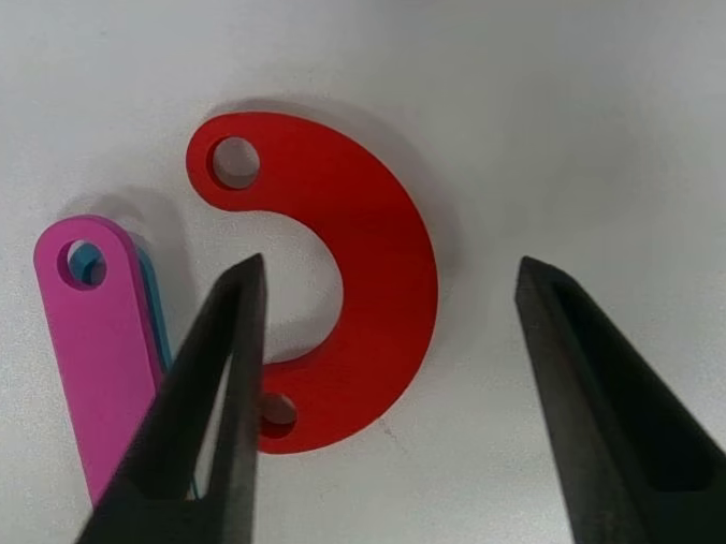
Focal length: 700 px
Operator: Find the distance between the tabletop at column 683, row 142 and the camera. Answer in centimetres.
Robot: 12.9 centimeters.
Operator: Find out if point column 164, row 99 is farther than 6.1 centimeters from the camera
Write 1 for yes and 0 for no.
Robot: 1
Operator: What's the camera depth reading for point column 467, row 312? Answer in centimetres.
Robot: Roughly 13.8 centimeters.
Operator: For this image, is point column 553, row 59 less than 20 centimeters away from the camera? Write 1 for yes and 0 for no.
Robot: 1
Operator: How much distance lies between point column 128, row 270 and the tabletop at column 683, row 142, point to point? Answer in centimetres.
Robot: I'd say 10.6 centimeters.
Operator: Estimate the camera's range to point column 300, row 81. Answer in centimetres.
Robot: About 13.2 centimeters.
